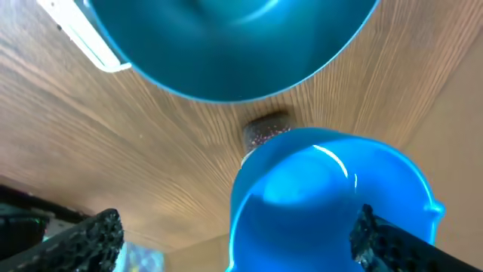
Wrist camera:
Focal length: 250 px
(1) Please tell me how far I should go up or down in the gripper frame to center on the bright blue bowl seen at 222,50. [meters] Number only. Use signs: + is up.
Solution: 0.046
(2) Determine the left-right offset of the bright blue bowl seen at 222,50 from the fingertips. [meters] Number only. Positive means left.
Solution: 0.017
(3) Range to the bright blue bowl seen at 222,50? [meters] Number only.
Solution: 0.211
